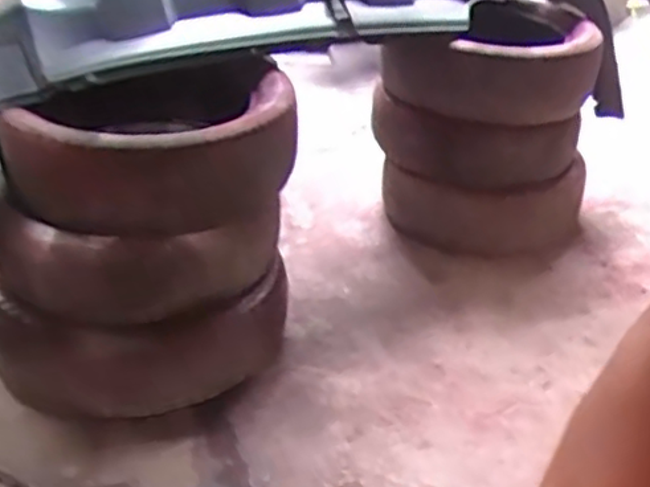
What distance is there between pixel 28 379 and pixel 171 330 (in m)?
0.280

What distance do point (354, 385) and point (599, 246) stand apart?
2.639 feet

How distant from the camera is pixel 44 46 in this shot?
1535mm

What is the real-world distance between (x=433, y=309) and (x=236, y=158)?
576 mm

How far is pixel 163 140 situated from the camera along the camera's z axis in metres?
1.260

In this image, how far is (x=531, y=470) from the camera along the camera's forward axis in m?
1.358

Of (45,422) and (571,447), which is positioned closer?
(571,447)

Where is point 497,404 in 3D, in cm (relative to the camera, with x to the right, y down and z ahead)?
(33.7, 31.5, 147.4)

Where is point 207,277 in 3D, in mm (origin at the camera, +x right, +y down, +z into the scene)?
(-210, 62, 1405)

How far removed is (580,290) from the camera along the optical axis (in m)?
1.734

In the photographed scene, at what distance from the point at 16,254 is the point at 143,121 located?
15.88 inches

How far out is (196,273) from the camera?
4.544ft

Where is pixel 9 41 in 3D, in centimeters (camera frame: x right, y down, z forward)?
(-58.4, -37.4, 150.8)

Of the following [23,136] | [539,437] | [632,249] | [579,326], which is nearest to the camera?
[23,136]

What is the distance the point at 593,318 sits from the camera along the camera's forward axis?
1.678 m

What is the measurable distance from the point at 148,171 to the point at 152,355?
33.6 centimetres

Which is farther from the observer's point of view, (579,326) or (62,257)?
(579,326)

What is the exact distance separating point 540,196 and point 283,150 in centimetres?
70.2

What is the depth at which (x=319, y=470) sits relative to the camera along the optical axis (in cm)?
134.2

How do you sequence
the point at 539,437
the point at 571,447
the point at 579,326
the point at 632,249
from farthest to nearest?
the point at 632,249, the point at 579,326, the point at 539,437, the point at 571,447

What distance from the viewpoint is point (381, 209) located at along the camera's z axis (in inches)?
77.98

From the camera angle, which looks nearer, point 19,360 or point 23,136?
point 23,136

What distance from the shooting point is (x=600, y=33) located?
5.820ft
